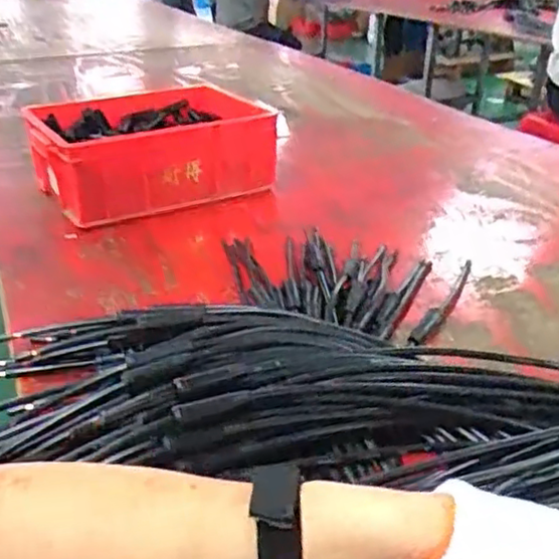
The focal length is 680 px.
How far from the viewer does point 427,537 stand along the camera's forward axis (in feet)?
1.029

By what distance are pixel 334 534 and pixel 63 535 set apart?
0.128 meters

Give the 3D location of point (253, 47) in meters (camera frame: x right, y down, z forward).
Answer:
(-0.100, -0.877, 2.626)

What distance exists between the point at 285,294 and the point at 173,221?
396 millimetres

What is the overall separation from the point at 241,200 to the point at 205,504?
97.9cm

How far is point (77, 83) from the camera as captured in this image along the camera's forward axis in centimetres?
227.3

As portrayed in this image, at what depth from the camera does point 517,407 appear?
2.235 feet

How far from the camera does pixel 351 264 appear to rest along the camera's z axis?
97.4 cm

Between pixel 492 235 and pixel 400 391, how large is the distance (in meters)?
0.599

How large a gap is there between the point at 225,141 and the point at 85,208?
0.892ft

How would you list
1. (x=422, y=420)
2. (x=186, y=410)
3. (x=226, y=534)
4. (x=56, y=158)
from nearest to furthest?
(x=226, y=534) → (x=186, y=410) → (x=422, y=420) → (x=56, y=158)

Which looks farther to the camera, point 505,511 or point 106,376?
point 106,376

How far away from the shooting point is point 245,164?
123.5 centimetres

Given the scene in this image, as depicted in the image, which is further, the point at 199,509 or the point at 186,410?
the point at 186,410

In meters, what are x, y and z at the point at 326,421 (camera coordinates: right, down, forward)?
(0.044, 0.133, 0.628)

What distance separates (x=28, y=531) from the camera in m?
0.304

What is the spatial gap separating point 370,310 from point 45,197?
2.310 feet

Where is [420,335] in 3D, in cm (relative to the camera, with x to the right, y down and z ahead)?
(17.5, 7.0, 85.0)

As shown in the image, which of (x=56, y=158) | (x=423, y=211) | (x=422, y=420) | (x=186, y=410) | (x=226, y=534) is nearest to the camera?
(x=226, y=534)

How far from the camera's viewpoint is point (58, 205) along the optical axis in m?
1.225

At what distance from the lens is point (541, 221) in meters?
1.234

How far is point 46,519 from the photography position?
30.9 cm

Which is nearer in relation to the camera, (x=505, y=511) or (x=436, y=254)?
(x=505, y=511)
